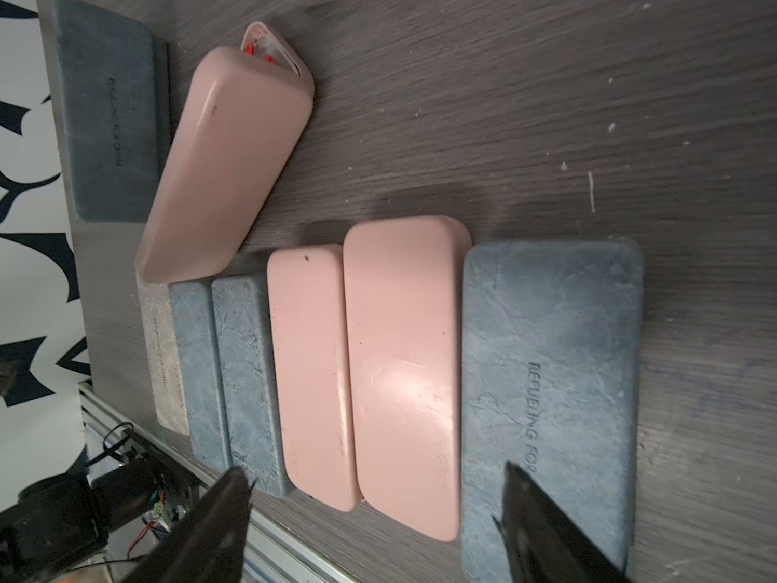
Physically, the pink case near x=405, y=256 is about 16.2 centimetres in length.
